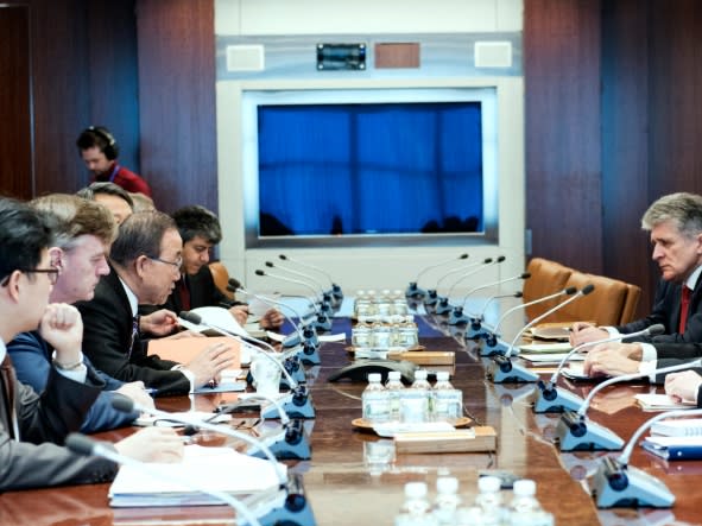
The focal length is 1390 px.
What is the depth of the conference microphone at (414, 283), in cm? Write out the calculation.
Edges: (405, 297), (465, 252)
Physical size parallel to the image plane: about 44.7 cm
Size in the image = sqrt((465 - 405)^2 + (297 - 252)^2) = 75 px
Depth = focal length * physical size / size in the image = 1390 * 44.7 / 75 = 828.4 cm
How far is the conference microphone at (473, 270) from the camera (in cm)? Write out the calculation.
Edges: (425, 312), (492, 257)
Physical size parallel to the image plane: about 44.3 cm
Size in the image = sqrt((492 - 425)^2 + (312 - 257)^2) = 87 px
Depth = focal length * physical size / size in the image = 1390 * 44.3 / 87 = 707.8 cm
